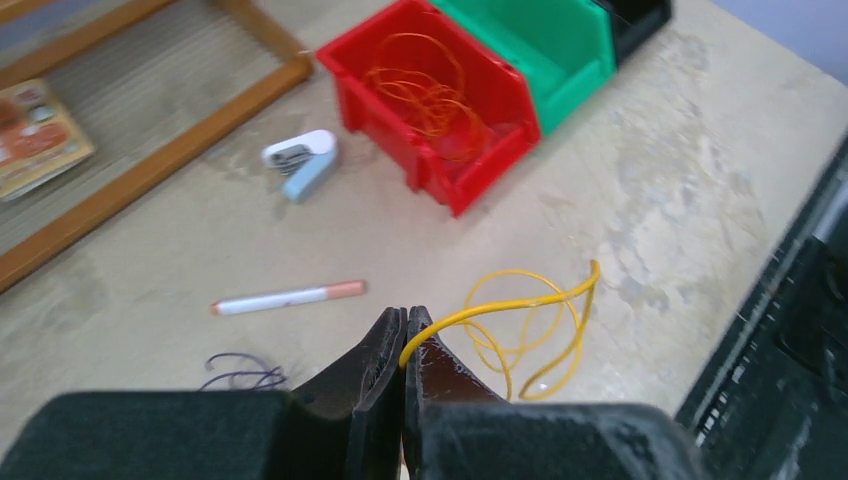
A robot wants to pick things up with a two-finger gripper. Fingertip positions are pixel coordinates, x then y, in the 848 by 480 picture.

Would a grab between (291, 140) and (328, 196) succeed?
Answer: Yes

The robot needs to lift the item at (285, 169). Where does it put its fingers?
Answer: [[286, 135], [340, 192]]

